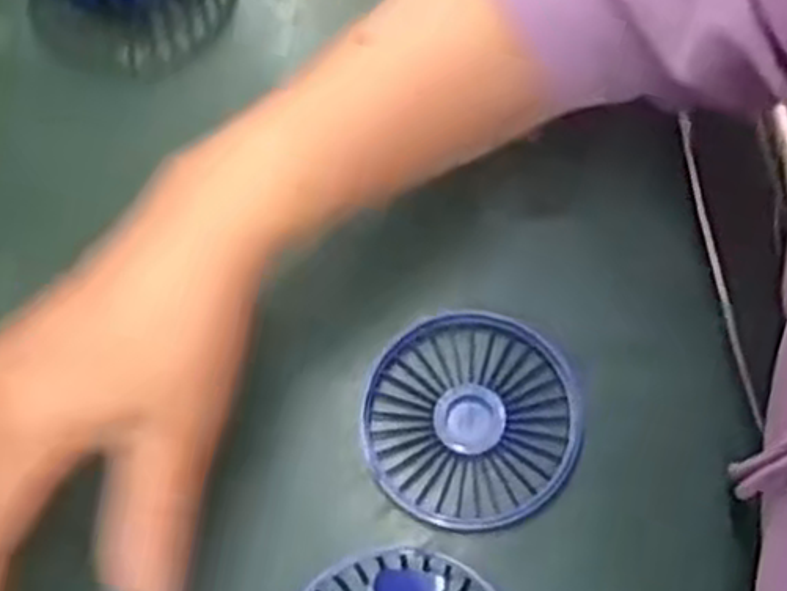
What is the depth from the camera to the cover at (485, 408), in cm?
46.4
